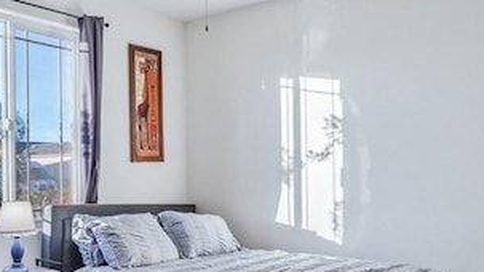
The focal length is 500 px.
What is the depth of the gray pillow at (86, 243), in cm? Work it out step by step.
Edge pixels: (84, 214), (90, 266)
True size ≈ 36.7 cm
Apparent size = √((90 − 84)² + (266 − 214)²) = 52 px
Depth = focal length × true size / apparent size = 500 × 36.7 / 52 = 352.9 cm
